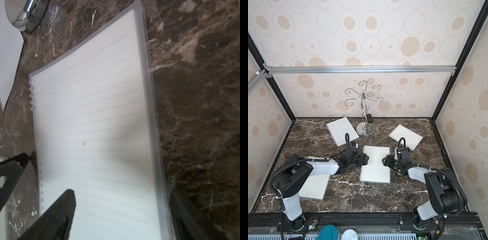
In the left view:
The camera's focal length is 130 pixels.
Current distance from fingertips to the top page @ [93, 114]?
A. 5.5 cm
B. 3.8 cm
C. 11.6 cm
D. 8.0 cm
D
